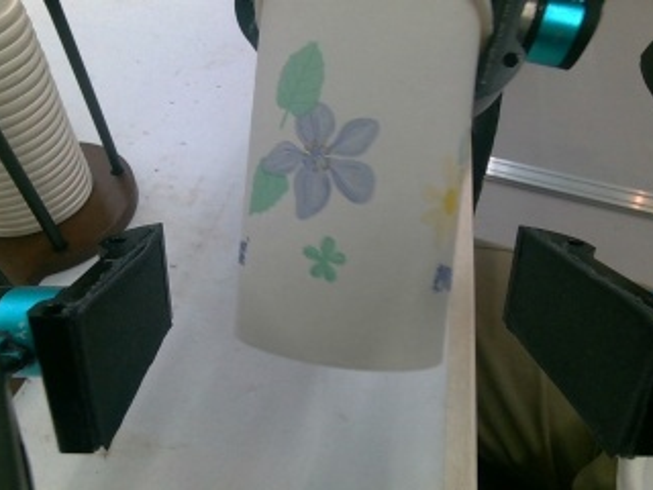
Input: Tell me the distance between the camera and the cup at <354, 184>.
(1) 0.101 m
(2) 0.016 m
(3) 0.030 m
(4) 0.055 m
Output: 1
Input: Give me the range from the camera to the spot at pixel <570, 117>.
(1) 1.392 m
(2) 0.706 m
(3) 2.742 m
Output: 1
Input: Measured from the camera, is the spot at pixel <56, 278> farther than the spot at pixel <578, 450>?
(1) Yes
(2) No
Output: 2
